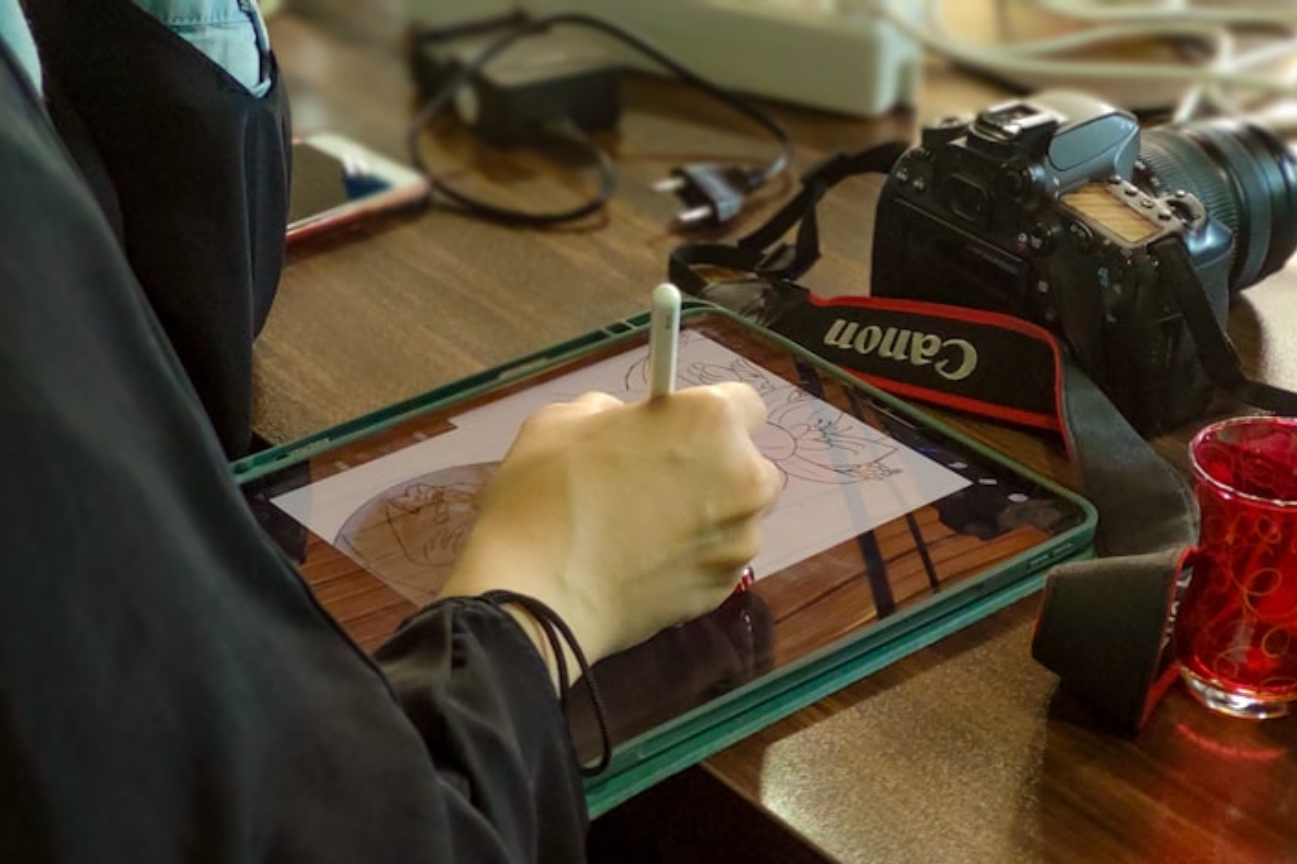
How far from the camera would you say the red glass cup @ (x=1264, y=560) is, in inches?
33.6 in.

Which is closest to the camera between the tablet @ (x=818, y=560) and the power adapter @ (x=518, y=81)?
The tablet.

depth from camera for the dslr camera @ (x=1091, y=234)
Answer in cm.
97.5 cm.

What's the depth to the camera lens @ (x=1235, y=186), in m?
1.040 m.

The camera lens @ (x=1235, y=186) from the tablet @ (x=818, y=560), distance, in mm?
246 mm.

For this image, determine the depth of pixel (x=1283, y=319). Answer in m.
1.086 m.

